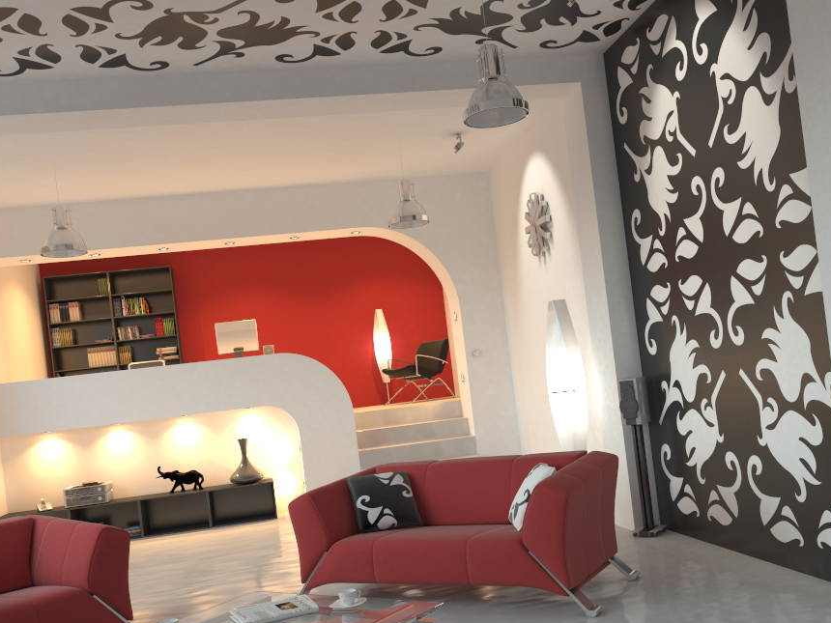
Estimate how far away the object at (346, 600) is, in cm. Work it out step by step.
Endpoints: (329, 606), (367, 598)
Actual size ≈ 17.3 cm
Apparent size = √((367 − 329)² + (606 − 598)²) = 39 px
Focal length ≈ 860 px
Depth = focal length × actual size / apparent size = 860 × 17.3 / 39 = 381.5 cm
